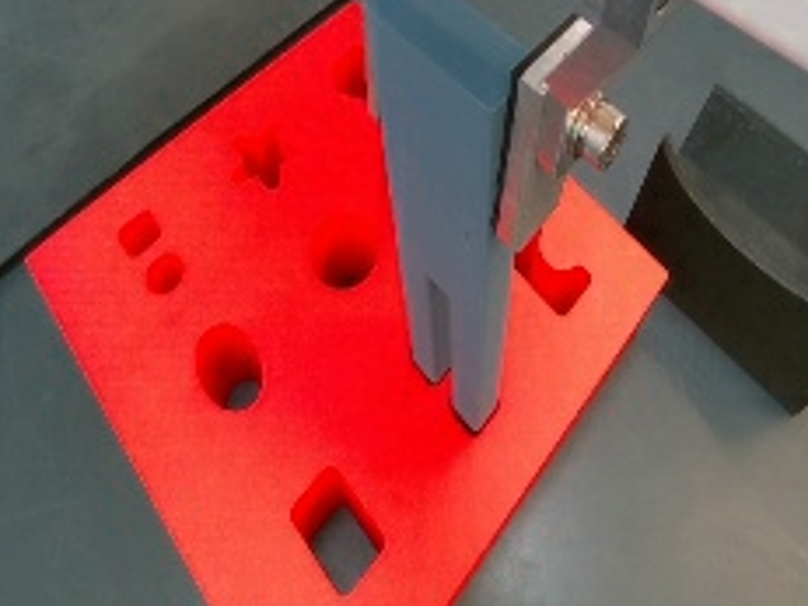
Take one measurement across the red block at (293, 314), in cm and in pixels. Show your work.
Real span ≈ 22.6 cm
Opposite edges: (144, 165), (503, 524)
Span in pixels = √((503 - 144)² + (524 - 165)²) = 508 px
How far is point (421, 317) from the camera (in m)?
0.203
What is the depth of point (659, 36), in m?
0.419
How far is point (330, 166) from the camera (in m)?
0.296
